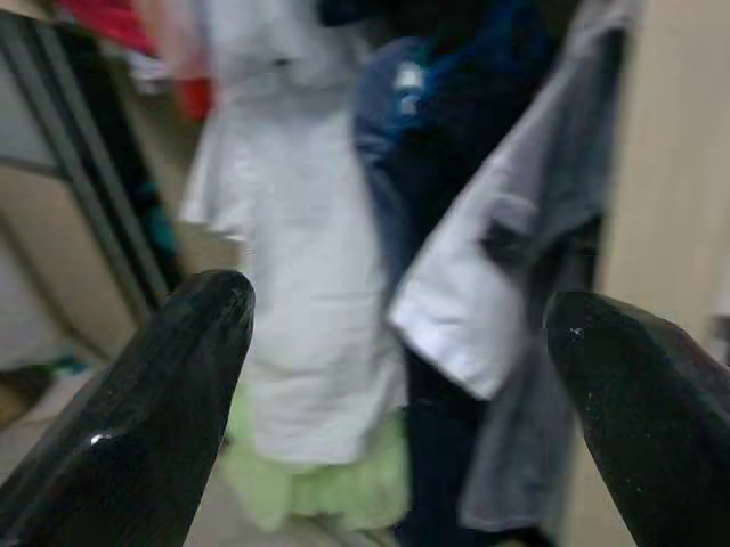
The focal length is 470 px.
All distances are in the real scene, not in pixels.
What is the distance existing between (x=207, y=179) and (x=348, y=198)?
6.82 inches

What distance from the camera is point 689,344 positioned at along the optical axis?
7.2 cm

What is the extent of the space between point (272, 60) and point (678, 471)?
506mm

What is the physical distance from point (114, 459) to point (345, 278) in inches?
19.66

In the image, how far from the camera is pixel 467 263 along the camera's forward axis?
381mm

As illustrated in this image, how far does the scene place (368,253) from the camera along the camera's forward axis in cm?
54.0

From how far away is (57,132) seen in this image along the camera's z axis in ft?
2.724

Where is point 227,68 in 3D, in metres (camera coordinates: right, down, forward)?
(-0.151, -0.220, 0.494)

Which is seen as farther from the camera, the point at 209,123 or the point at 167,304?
the point at 209,123

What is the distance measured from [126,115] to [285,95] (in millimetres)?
460

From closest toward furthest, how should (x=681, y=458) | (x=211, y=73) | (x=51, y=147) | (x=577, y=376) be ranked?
(x=681, y=458) < (x=577, y=376) < (x=211, y=73) < (x=51, y=147)

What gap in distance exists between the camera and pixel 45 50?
76.6 cm

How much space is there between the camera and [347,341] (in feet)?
1.849

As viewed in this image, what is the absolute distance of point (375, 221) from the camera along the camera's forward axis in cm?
49.3

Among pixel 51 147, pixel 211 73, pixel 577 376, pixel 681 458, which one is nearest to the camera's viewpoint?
pixel 681 458

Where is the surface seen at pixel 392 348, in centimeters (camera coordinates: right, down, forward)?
(2.9, 8.9, 56.6)

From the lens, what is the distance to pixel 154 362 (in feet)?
0.210

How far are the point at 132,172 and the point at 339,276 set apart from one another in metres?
0.520

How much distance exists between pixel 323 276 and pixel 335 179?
4.54 inches

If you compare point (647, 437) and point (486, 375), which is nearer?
point (647, 437)

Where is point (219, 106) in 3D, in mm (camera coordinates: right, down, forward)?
(-169, -191, 526)

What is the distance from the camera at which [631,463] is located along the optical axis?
7.3 cm

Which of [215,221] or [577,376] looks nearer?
[577,376]
